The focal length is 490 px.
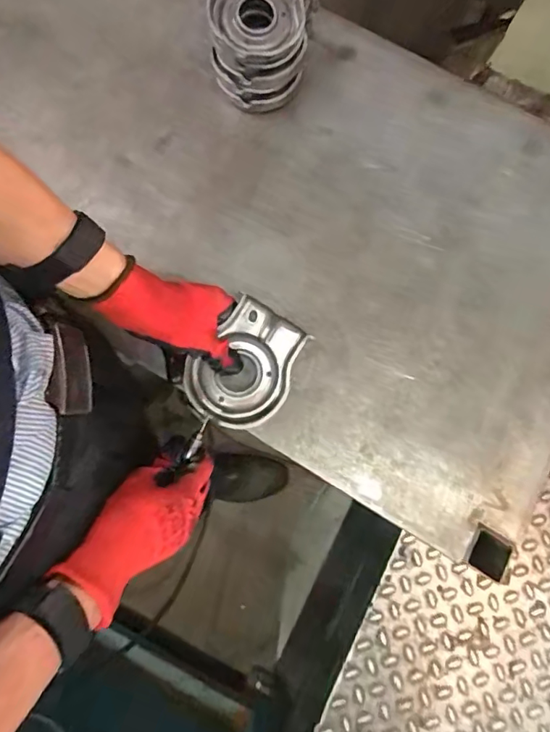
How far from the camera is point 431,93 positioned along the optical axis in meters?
0.56

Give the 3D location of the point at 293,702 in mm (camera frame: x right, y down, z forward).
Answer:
(45, 709, 1191)

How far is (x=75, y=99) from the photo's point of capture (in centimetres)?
57.7

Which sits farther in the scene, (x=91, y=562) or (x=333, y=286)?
(x=333, y=286)

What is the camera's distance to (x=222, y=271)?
538 millimetres

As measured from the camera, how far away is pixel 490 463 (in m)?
0.51

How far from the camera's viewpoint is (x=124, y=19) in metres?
0.59

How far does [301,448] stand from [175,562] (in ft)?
2.82

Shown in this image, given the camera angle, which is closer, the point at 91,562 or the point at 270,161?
the point at 91,562

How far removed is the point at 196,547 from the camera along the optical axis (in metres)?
1.26

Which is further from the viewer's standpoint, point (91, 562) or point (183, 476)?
point (183, 476)

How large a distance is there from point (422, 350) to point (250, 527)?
0.87 m

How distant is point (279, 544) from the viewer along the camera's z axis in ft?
4.11

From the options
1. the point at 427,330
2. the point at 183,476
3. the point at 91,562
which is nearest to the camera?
the point at 91,562

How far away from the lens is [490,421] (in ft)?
1.68

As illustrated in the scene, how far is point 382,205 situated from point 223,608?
1028mm

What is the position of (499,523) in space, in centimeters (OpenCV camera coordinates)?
(22.3, 15.0, 50.2)

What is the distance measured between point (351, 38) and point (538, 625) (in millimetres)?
1001

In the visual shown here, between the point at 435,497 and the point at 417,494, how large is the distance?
0.02 meters

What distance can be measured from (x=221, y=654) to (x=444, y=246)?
1073mm

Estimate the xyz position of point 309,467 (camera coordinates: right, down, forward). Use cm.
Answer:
(3.6, 9.5, 51.0)

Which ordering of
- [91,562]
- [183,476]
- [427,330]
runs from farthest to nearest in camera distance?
[427,330] → [183,476] → [91,562]

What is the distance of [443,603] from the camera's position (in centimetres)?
92.0
